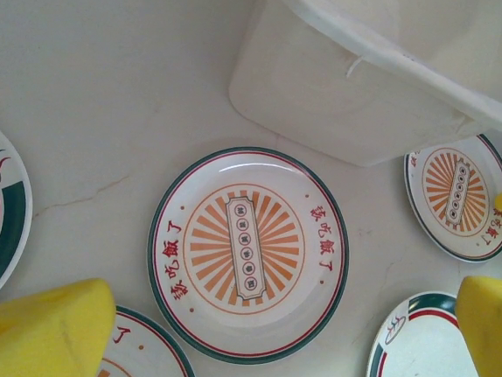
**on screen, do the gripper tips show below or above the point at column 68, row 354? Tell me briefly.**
The gripper tips appear above the point at column 68, row 354 in the photo.

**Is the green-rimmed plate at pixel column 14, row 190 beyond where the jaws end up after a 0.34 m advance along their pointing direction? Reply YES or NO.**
NO

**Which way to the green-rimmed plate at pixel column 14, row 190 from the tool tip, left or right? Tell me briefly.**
Left for the green-rimmed plate at pixel column 14, row 190.

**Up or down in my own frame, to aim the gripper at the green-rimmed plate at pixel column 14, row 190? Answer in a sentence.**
It's down.

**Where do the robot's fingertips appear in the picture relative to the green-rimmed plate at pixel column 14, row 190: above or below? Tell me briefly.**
In the picture, the robot's fingertips are below the green-rimmed plate at pixel column 14, row 190.

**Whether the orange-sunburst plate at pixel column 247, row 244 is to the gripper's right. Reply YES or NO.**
NO

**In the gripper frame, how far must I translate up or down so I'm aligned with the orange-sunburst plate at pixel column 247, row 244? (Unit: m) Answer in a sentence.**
It's 0.123 m down.

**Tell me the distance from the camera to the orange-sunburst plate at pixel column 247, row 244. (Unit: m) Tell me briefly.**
About 0.306 m from the camera.

